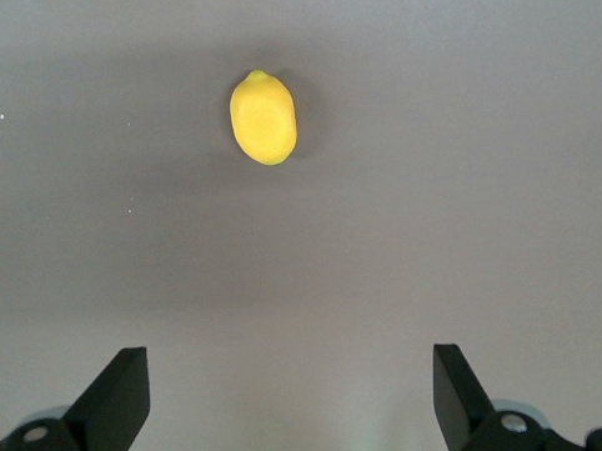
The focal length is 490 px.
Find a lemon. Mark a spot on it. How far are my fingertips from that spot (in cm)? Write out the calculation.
Where the fingertips would meet: pixel (291, 354), depth ≈ 16.4 cm
Lemon: pixel (262, 106), depth ≈ 44.5 cm
Ahead = object depth − fingertip depth = 44.5 − 16.4 = 28.1 cm
Right of the fingertips ≈ -4.4 cm
Down from the fingertips ≈ -12.5 cm
Distance = √(ahead² + right² + down²) = √(28.1² + (-4.4)² + (-12.5)²) = 31.1 cm
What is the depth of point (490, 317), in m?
0.571
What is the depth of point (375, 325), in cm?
57.7
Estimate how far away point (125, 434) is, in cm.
13.0
